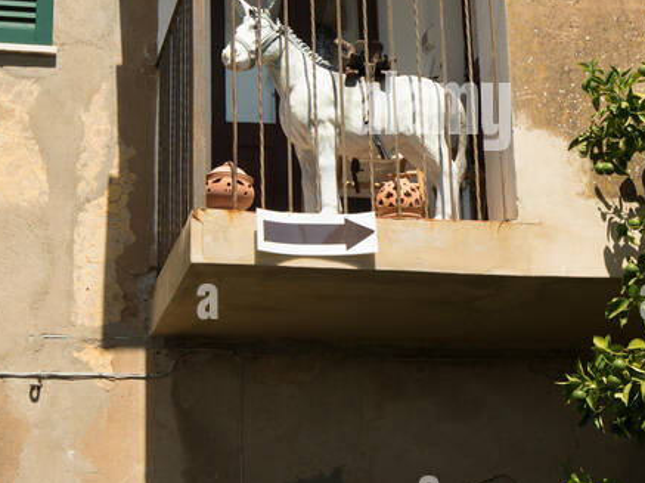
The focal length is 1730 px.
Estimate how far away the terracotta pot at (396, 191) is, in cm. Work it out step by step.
Edges: (373, 197), (426, 197)
Actual span ~ 25.5 cm
Apparent span = 426 - 373 = 53 px
Distance = focal length * actual span / apparent span = 1730 * 25.5 / 53 = 832.4 cm
